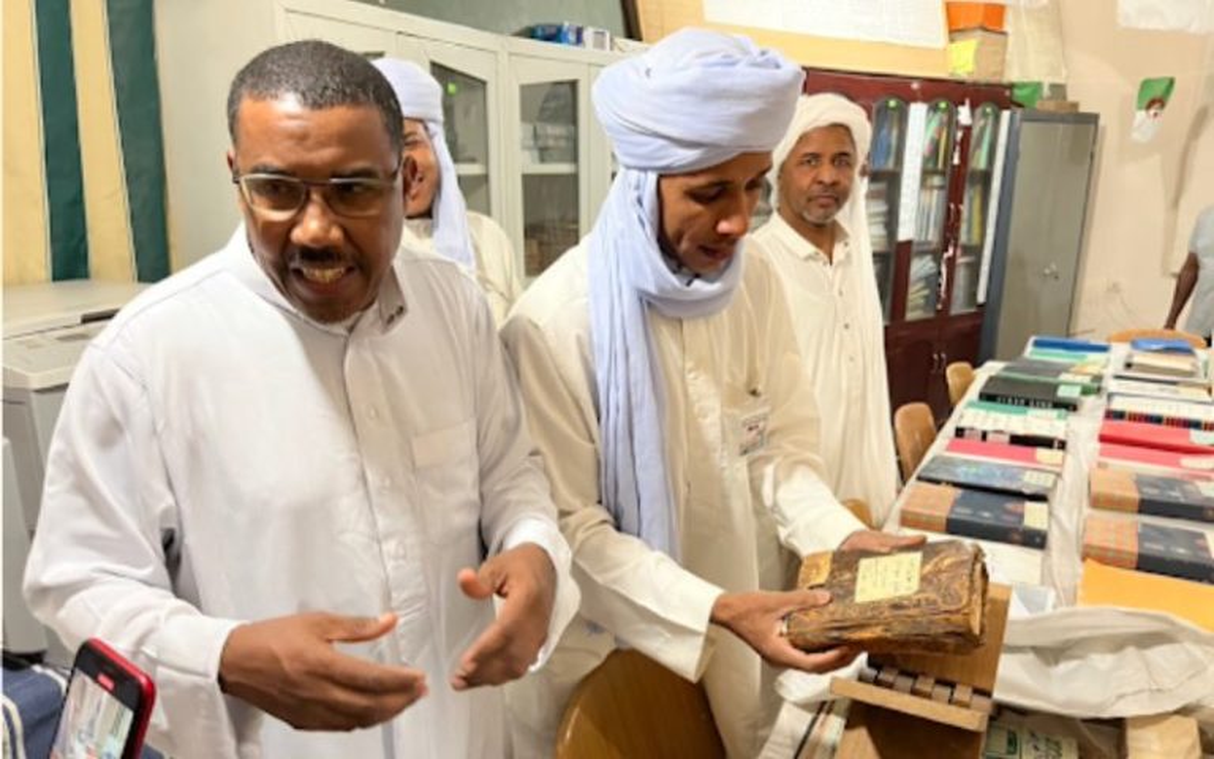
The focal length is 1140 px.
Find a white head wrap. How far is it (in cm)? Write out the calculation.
Pixel: (626, 256)
Endpoints: (617, 522), (702, 33)
Size in pixels = √((702 - 617)² + (522 - 33)²) = 496 px
Actual size ≈ 62.7 cm
Depth = focal length × actual size / size in pixels = 1140 × 62.7 / 496 = 144.1 cm
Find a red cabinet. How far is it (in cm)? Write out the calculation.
Pixel: (925, 215)
Endpoints: (922, 79), (938, 418)
Size in pixels = √((938 - 922)² + (418 - 79)²) = 339 px
Actual size ≈ 128.6 cm
Depth = focal length × actual size / size in pixels = 1140 × 128.6 / 339 = 432.5 cm
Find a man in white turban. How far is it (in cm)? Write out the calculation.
Pixel: (833, 291)
Endpoints: (808, 98), (878, 522)
Size in pixels = √((878 - 808)² + (522 - 98)²) = 430 px
Actual size ≈ 93.0 cm
Depth = focal length × actual size / size in pixels = 1140 × 93.0 / 430 = 246.6 cm
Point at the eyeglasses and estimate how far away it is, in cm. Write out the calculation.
Pixel: (297, 193)
Endpoints: (241, 193), (402, 200)
Size in pixels = √((402 - 241)² + (200 - 193)²) = 161 px
Actual size ≈ 16.0 cm
Depth = focal length × actual size / size in pixels = 1140 × 16.0 / 161 = 113.3 cm
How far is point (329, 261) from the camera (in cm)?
115.9
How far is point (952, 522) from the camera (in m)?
1.887
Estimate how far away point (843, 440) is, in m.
2.432
